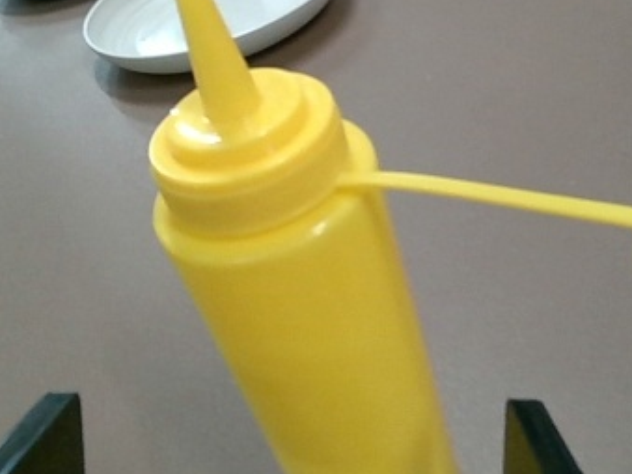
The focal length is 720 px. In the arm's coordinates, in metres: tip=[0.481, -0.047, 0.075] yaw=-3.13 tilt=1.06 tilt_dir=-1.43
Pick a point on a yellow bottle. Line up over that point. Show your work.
Yellow bottle: pixel (306, 336)
Going straight down, the gripper lands at: (300, 415)
Error right in the picture ≈ 0.010 m
Error up in the picture ≈ -0.003 m
Picture right, in the arm's axes = (cos(yaw), sin(yaw)) = (cos(-3.13), sin(-3.13)) = (-1.000, -0.012)
Picture up, in the arm's axes = (-sin(yaw), cos(yaw)) = (0.012, -1.000)
Move = error right × picture right + error up × picture up = 0.010 × (-1.000, -0.012) + (-0.003) × (0.012, -1.000) = (-0.010, 0.003) m
Target = tip + move = (0.481, -0.047) + (-0.010, 0.003) = (0.471, -0.044) m
Distance to move = √((-0.010)² + 0.003²) = 0.010 m
Lined up to begin with (within 0.02 m)? 0.010 < 0.02, so yes
